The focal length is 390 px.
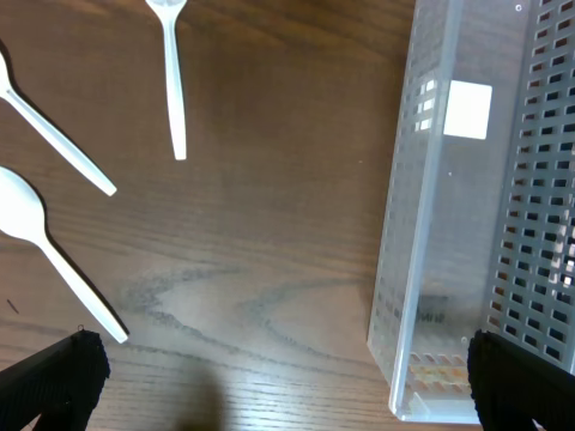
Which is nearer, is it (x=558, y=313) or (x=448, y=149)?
(x=558, y=313)

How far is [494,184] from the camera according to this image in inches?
13.44

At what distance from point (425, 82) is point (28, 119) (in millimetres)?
290

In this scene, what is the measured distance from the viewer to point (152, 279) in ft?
1.018

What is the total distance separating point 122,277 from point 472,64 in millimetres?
338

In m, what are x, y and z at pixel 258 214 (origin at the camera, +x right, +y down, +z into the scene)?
(-0.024, 0.000, 0.317)

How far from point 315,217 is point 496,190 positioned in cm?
16.3

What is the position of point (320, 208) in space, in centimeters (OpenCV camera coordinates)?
(2.7, -0.5, 32.4)

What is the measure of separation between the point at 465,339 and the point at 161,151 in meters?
0.309

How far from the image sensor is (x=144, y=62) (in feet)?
0.963

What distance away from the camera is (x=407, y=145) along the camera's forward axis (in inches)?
11.57

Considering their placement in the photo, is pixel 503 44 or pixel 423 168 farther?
pixel 503 44

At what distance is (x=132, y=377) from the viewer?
1.035 feet

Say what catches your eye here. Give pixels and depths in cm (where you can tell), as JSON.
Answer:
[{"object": "clear container", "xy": [422, 240]}, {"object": "slim white handle", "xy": [174, 83], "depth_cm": 29.8}]

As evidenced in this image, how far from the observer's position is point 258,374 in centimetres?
33.0

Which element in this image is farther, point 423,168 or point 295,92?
point 295,92

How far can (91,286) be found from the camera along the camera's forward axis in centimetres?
30.4

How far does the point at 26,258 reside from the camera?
295 mm
